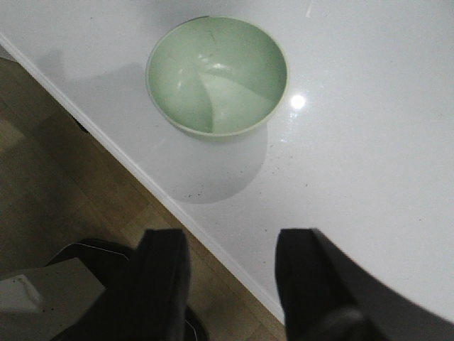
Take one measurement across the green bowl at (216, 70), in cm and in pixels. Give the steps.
Actual span ≈ 12.9 cm
Edge pixels: (146, 76), (286, 76)
Apparent span = 286 - 146 = 140 px
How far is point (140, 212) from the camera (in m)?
1.129
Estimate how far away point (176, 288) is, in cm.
8.7
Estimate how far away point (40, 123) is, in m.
1.244
